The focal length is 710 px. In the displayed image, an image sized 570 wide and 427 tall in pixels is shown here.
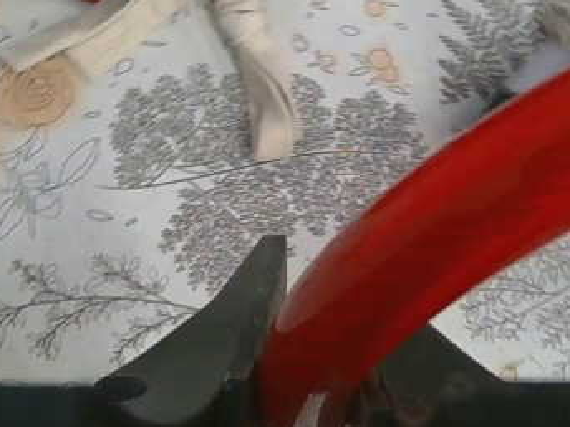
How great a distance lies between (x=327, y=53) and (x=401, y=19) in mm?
42

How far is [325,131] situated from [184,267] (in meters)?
0.079

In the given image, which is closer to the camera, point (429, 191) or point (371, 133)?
point (429, 191)

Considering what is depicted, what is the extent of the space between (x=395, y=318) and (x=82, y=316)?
195 mm

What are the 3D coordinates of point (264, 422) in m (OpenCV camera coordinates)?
(-0.002, 0.026, 0.091)

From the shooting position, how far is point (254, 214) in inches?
10.84

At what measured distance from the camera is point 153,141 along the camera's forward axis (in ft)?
0.877

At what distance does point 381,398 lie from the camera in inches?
2.86

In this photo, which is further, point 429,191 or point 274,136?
point 274,136

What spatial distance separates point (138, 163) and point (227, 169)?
0.110 feet

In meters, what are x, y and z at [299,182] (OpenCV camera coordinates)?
(0.006, -0.012, 0.284)

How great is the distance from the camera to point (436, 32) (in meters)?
0.316

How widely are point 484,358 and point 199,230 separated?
13.1 cm

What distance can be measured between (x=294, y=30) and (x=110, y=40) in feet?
0.248

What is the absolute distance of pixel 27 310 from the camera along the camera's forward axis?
0.245 metres

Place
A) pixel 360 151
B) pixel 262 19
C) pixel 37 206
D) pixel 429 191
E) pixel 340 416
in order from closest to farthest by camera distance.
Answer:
pixel 429 191 < pixel 340 416 < pixel 37 206 < pixel 262 19 < pixel 360 151

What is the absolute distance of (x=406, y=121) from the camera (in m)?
0.304

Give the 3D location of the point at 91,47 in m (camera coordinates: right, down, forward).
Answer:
(-0.070, -0.061, 0.260)

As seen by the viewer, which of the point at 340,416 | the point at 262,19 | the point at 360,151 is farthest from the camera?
the point at 360,151

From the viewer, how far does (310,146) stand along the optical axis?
0.288 m

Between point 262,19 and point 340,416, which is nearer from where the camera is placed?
point 340,416

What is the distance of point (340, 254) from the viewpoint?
75 mm

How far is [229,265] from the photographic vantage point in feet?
0.885
